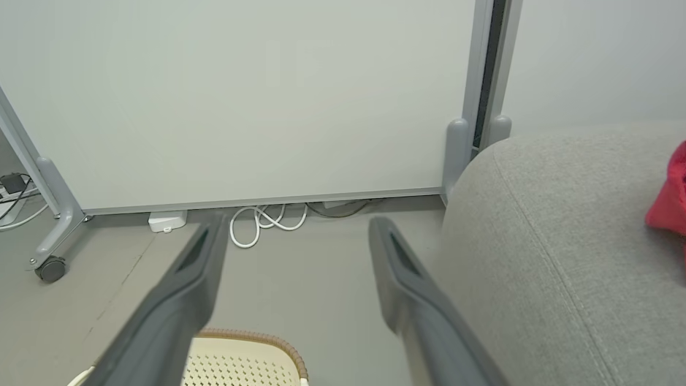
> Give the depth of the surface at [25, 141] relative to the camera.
76.2cm, roughly.
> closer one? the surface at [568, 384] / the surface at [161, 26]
The surface at [568, 384], I think.
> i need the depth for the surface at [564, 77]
Around 70.7cm.
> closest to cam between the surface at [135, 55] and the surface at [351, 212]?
The surface at [135, 55].
